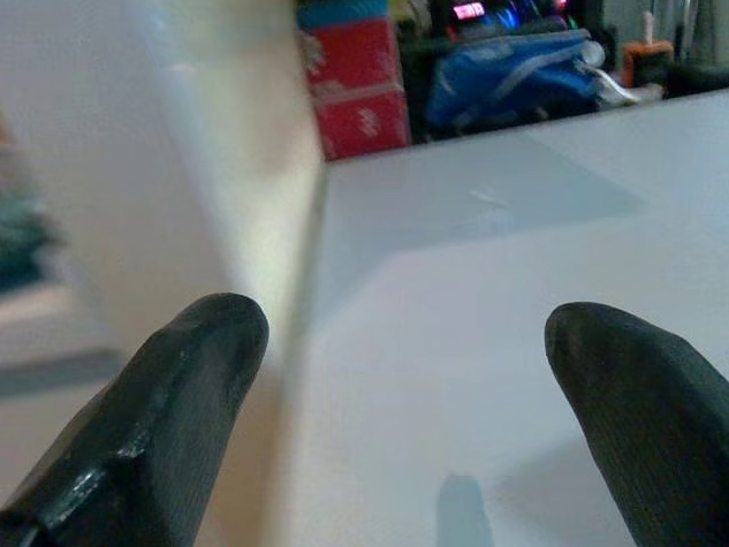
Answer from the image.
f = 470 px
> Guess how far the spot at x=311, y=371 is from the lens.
11.7in.
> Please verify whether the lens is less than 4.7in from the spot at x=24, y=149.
No.
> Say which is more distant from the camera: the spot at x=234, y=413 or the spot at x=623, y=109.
The spot at x=623, y=109.
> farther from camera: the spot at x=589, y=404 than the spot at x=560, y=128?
No.
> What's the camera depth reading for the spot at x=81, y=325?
11.6in.
